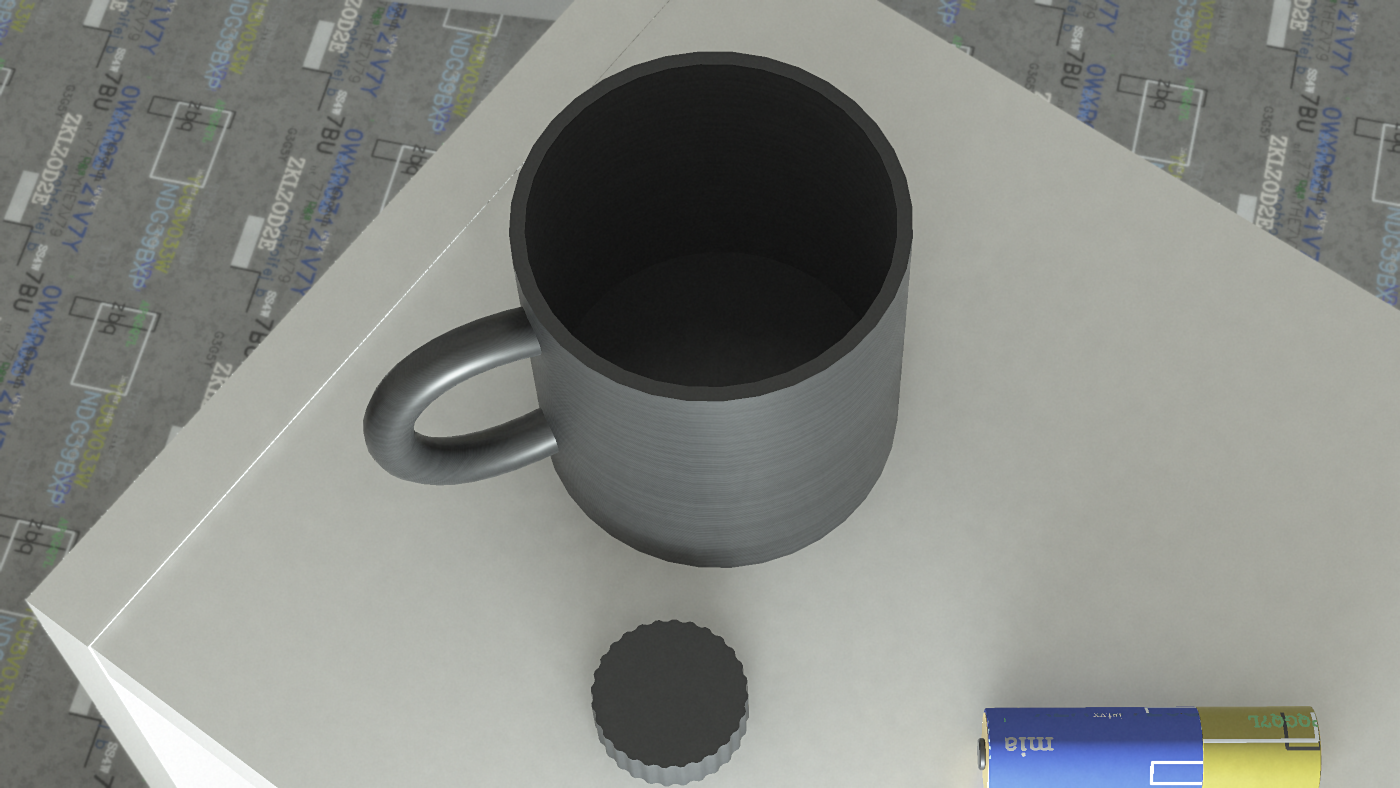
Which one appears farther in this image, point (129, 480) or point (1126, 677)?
point (129, 480)

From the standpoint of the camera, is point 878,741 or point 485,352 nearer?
point 485,352

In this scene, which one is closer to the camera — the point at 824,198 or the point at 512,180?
the point at 824,198

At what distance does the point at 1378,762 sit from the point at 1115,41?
1801 millimetres

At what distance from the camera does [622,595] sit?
0.566 metres

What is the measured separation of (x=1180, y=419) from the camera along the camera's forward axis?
58.1cm

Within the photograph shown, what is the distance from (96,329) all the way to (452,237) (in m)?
1.651

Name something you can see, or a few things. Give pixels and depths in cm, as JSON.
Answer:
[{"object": "battery", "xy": [1150, 747], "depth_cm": 52.9}, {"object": "mug", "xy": [692, 285], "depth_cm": 59.4}]

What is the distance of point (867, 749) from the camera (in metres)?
0.549

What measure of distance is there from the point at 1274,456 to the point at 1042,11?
1.774m

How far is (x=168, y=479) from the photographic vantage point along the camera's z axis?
0.580 m

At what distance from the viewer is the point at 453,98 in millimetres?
2287

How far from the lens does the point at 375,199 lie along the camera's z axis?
7.364ft

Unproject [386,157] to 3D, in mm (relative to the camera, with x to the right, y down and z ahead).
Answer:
(-262, -198, 2263)

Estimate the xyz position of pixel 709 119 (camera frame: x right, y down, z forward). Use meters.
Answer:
(0.002, -0.056, 0.549)

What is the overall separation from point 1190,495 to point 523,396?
0.474 feet

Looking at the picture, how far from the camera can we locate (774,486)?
1.758ft

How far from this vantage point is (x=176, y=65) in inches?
90.93
